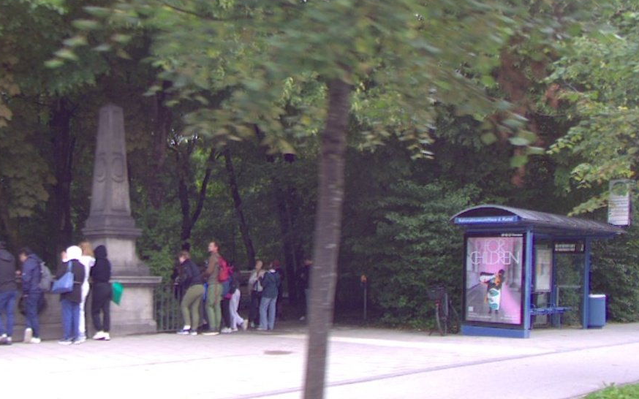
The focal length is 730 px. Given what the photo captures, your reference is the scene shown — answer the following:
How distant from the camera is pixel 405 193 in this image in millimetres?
18603

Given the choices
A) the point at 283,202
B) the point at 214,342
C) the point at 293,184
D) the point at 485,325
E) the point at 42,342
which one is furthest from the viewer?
the point at 283,202

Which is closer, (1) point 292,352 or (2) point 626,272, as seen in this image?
(1) point 292,352

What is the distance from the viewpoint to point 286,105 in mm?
4170

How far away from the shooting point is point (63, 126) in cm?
1640

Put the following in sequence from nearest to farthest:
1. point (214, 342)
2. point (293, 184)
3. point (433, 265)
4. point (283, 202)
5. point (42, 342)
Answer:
point (42, 342) → point (214, 342) → point (433, 265) → point (293, 184) → point (283, 202)

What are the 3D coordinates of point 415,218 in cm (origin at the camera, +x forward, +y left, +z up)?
(1745, -210, -45)

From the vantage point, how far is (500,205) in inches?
682

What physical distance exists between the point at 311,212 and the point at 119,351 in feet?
44.0

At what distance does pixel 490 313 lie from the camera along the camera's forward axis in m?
16.2

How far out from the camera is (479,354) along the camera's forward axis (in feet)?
36.1

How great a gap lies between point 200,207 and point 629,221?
30.9 meters

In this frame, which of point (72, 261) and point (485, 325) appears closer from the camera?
point (72, 261)

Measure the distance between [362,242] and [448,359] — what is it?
27.6 ft

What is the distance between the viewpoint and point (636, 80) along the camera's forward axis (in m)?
8.62

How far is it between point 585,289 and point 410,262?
26.1 feet

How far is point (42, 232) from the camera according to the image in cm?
1953

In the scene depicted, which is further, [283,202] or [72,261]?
[283,202]

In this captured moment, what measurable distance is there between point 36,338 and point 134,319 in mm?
2125

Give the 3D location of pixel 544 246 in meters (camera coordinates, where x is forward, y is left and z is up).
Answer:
(19.59, -5.39, -1.20)

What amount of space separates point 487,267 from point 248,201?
9675mm

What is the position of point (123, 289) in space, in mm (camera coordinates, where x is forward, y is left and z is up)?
(12516, 3467, -1510)

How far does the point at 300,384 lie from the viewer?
24.7ft
